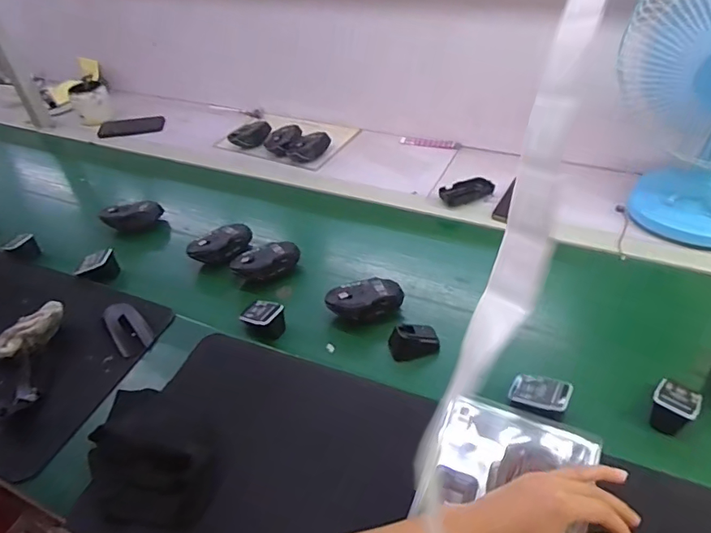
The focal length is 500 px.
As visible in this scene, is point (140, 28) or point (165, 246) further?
point (140, 28)

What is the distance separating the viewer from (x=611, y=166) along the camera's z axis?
0.902 metres

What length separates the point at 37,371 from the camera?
763 millimetres

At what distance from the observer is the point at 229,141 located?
1.196m

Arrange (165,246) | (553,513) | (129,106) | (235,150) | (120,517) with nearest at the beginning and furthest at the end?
(553,513)
(120,517)
(165,246)
(235,150)
(129,106)

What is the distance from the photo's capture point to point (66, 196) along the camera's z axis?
1249 millimetres

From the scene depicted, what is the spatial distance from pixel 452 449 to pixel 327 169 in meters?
0.711

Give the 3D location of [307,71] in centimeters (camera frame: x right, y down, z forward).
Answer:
(-12.7, -51.2, 130.4)

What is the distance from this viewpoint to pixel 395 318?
2.502 ft

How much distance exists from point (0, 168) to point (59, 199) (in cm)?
74.2

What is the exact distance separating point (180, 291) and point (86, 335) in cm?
27.8

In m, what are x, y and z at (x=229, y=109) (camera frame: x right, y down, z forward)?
(-0.340, -0.423, 1.334)

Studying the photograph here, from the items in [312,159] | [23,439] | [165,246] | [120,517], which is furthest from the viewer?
[312,159]

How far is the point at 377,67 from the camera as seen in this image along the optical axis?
125.5cm

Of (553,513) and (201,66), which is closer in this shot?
(553,513)

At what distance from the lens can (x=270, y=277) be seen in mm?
825

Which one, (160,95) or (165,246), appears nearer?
(165,246)

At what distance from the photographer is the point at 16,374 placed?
0.756m

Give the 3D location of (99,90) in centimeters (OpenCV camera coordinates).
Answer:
(-69.9, -47.9, 135.2)

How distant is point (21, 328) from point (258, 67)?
0.877 meters

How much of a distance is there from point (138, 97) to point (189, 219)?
1.808 ft

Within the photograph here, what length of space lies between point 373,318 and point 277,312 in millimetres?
144

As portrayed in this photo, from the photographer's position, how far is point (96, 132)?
1306 mm
